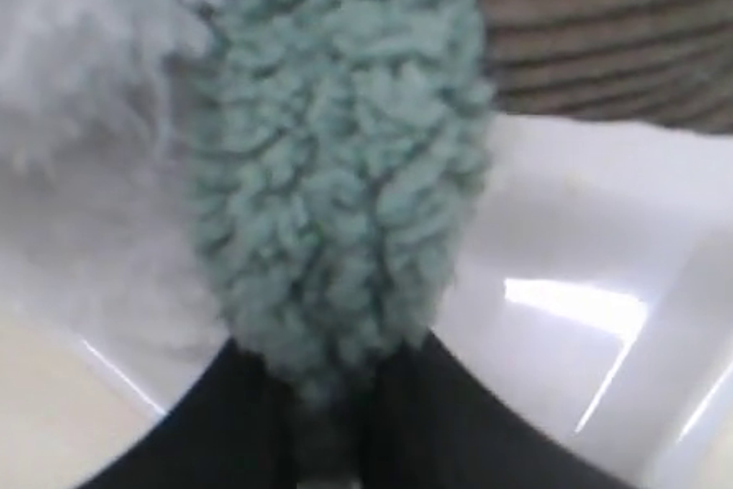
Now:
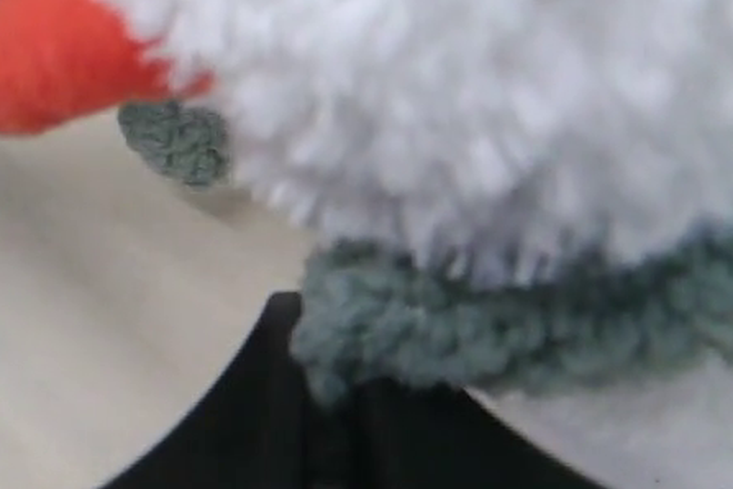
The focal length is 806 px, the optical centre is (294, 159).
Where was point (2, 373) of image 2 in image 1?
out of view
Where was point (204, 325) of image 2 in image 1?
out of view
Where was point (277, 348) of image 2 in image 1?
on the gripper
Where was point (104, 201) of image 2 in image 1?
out of view
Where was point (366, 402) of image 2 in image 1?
on the gripper
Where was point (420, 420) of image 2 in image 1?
on the gripper
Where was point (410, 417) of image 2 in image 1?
on the gripper
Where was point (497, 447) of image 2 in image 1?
on the gripper
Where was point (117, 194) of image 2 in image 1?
out of view
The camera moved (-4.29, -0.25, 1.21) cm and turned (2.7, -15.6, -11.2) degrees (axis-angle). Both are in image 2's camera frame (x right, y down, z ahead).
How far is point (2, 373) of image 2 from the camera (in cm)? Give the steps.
In image 1: out of view, so can't triangulate
Depth ~ 27.2 cm
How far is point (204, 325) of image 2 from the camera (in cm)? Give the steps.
In image 1: out of view, so can't triangulate
Depth ~ 24.5 cm
